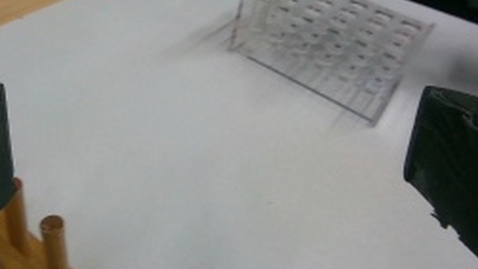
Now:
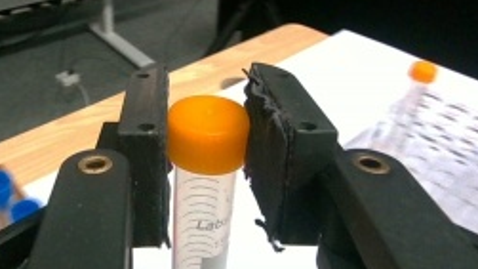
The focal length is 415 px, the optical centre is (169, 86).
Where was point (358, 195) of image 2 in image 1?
on the gripper
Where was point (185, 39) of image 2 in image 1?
out of view
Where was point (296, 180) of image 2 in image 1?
on the gripper
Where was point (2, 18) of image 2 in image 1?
out of view
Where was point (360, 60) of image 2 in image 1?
out of view
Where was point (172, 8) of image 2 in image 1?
out of view
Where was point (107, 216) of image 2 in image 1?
on the gripper
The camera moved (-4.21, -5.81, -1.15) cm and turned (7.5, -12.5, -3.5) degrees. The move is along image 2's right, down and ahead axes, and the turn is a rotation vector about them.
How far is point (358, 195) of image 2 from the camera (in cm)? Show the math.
In image 1: it moves with the camera, so can't triangulate
Depth by eye ≈ 6.2 cm
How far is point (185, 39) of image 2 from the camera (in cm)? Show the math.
In image 1: out of view, so can't triangulate
Depth by eye ≈ 202.3 cm
